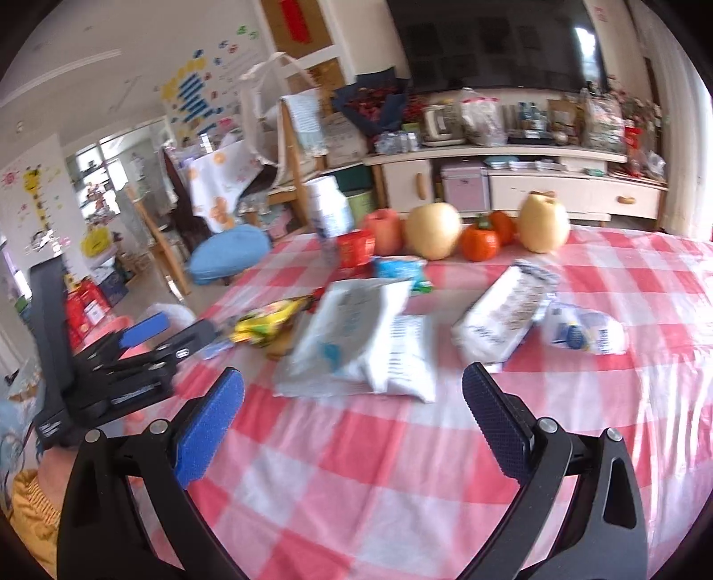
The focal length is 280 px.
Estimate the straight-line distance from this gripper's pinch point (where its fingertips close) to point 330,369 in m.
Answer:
0.074

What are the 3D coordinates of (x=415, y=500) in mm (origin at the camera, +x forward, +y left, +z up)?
(139, -42, -139)

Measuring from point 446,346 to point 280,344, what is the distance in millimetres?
175

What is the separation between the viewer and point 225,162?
1.231m

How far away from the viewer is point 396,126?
129.6 centimetres

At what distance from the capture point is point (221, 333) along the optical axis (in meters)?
0.329

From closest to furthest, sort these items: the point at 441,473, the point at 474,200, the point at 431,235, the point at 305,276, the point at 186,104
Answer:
the point at 441,473 < the point at 431,235 < the point at 305,276 < the point at 474,200 < the point at 186,104

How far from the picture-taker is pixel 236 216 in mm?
1453

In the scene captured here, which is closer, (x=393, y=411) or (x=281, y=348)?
(x=393, y=411)

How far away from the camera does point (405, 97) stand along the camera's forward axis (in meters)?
1.173

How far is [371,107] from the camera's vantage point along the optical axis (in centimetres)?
119.1

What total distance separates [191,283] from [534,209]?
2.066 meters

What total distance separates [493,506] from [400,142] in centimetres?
141.6

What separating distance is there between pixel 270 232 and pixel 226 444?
1664 mm

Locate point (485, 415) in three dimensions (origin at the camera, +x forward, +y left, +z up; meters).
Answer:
(0.085, -0.049, -0.046)

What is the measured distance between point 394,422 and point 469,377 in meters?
0.116

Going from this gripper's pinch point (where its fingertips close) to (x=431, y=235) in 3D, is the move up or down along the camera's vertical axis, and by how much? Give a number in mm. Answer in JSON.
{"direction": "up", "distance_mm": 108}

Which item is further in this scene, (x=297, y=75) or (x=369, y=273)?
(x=297, y=75)

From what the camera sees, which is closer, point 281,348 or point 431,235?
point 281,348

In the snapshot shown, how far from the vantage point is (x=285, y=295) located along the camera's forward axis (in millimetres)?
397

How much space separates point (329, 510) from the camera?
14.5 cm

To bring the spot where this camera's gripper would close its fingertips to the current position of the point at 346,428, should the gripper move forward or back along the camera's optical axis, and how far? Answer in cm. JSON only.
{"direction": "forward", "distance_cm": 7.2}

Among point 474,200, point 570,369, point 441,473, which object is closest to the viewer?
point 441,473

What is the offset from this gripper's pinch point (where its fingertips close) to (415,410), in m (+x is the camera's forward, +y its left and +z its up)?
(0.071, -0.049, -0.059)

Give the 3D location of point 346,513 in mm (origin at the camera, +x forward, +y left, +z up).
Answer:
(142, 4, -152)

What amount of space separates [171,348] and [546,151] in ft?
4.895

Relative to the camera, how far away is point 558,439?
2.13 inches
